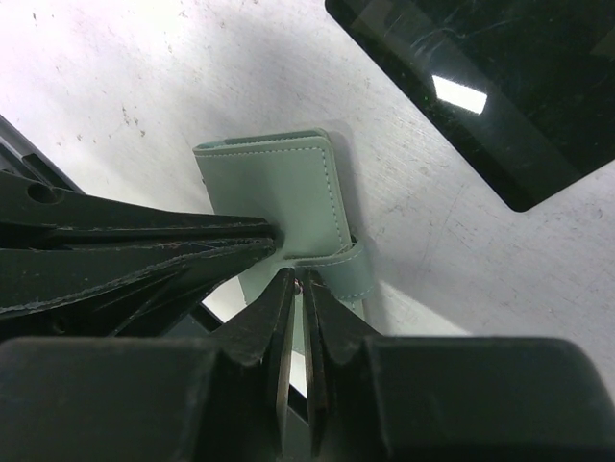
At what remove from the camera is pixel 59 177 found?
36.1cm

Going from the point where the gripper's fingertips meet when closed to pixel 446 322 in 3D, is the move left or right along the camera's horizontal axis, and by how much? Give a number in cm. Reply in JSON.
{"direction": "right", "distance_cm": 5.6}

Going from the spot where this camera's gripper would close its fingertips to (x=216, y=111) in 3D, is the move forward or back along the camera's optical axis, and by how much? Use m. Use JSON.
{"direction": "forward", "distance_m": 0.020}

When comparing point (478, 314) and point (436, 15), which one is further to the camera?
point (478, 314)

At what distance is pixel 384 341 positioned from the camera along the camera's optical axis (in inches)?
1.36

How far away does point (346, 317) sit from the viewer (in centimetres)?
9.4

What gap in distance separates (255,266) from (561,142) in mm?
133

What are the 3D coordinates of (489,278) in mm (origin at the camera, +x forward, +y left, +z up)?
(122, -60, -16)

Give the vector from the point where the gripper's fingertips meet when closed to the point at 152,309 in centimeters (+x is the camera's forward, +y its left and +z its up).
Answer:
(0.5, 6.0, -1.4)

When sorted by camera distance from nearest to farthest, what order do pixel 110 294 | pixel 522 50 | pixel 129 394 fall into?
pixel 129 394 → pixel 522 50 → pixel 110 294

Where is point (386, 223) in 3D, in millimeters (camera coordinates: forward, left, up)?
(138, -30, 2)

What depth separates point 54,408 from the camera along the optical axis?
30mm

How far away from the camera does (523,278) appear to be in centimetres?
11.5

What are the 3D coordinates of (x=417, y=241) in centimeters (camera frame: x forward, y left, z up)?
(13.3, -3.9, -0.4)

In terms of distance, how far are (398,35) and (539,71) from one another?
38 mm

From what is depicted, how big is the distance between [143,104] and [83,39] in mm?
58

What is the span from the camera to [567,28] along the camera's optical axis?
0.081 meters

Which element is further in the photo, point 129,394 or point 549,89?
point 549,89

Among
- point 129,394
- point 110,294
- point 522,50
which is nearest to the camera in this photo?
point 129,394

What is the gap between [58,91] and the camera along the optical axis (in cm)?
27.2

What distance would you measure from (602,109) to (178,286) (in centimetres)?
14.1

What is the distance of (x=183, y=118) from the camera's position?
0.621 ft

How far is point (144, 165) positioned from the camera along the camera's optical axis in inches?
9.35

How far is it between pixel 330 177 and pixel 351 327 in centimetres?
6.1

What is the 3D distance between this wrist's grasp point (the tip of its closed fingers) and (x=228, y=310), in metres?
0.126

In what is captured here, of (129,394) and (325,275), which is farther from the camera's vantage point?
(325,275)

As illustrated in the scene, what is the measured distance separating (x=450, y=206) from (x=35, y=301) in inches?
4.79
